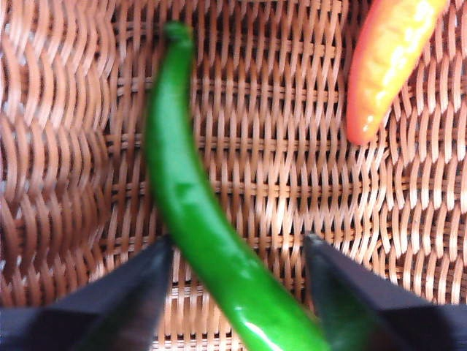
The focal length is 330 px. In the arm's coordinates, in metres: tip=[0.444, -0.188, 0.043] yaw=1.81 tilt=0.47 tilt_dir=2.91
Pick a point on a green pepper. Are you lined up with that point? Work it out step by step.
Green pepper: at (204, 235)
Going straight down, the gripper lands at: (238, 243)
Offset right in the picture ≈ -0.014 m
Offset up in the picture ≈ 0.005 m
Picture right, in the arm's axes = (cos(yaw), sin(yaw)) = (cos(1.81), sin(1.81)) = (-0.237, 0.972)
Picture up, in the arm's axes = (-sin(yaw), cos(yaw)) = (-0.972, -0.237)
Move = offset right * picture right + offset up * picture up = -0.014 * (-0.237, 0.972) + 0.005 * (-0.972, -0.237) = (-0.002, -0.015) m
Goal = tip + move = (0.444, -0.188) + (-0.002, -0.015) = (0.442, -0.203) m
Length of the move = sqrt((-0.002)^2 + (-0.015)^2) = 0.015 m
Lined up (within 0.02 m)? 0.015 < 0.02, so yes
